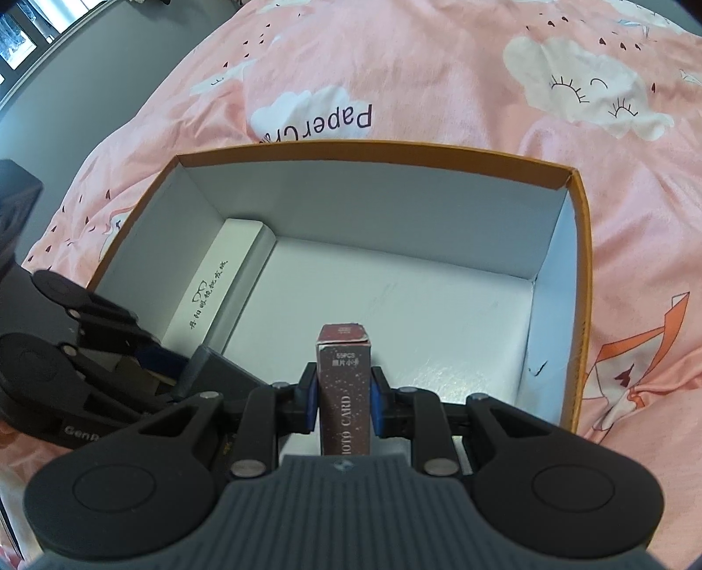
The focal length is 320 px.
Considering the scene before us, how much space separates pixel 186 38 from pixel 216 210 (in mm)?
1712

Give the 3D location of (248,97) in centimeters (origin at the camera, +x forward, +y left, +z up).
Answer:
(35.2, 12.6, 25.4)

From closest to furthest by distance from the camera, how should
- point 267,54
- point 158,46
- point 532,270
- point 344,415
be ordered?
point 344,415, point 532,270, point 267,54, point 158,46

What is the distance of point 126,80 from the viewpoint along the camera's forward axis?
1022 millimetres

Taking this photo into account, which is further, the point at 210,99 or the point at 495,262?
the point at 210,99

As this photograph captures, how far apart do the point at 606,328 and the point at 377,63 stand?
12.04 inches

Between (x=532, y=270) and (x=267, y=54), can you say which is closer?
(x=532, y=270)

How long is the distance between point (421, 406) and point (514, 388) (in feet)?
0.517

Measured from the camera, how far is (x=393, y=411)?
90 mm

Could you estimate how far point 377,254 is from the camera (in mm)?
271

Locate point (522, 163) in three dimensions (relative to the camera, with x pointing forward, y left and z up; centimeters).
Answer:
(14.3, -9.1, 6.9)

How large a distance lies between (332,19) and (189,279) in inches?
14.37

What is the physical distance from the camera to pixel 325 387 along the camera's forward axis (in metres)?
0.118

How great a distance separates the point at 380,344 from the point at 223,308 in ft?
0.445

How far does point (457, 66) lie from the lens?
0.239 metres

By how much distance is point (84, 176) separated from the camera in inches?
17.00

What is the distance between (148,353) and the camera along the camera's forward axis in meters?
0.176

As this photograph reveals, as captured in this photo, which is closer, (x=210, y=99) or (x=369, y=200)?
(x=369, y=200)

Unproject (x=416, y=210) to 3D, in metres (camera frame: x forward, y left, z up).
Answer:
(0.208, -0.046, 0.056)

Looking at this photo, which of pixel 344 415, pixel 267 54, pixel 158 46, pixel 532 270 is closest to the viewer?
pixel 344 415

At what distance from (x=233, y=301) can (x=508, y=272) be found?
0.228 metres

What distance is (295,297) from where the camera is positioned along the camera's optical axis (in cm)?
28.1

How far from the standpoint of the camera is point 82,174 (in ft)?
1.444
